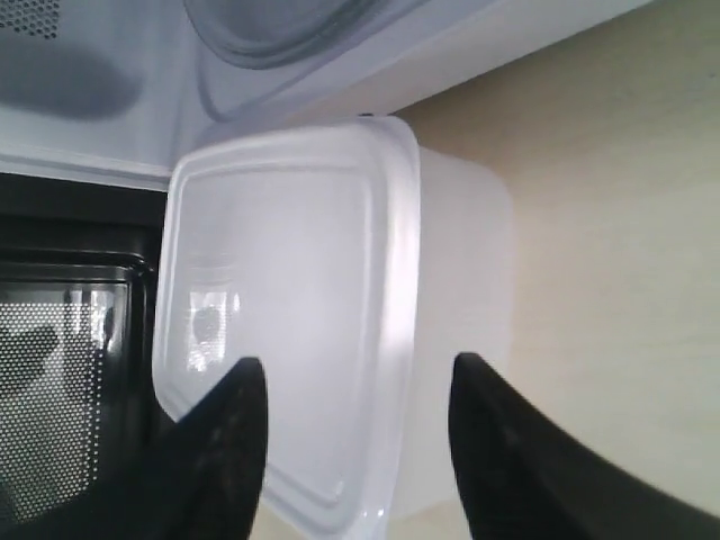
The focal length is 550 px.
Could you estimate how far the white plastic container at pixel 281,315 is from the camera? No need to be exact. Answer: Around 19 centimeters.
Judging from the image, how far is the white plastic container at pixel 281,315 from the point at 196,352? No need to be exact. Answer: Close to 8 centimeters.
How far does the point at 313,81 sit from the point at 365,421? No need to be exact. Answer: About 12 centimeters apart.
Is the point at 519,289 at less than 14 centimeters from the camera? Yes or no? Answer: No.
Based on this photo, what's the distance between the point at 173,236 and the point at 658,116? No need to be exact. Answer: About 22 centimeters apart.
Depth-wise, which is further back, the point at 196,352 or the point at 313,81? Answer: The point at 196,352.
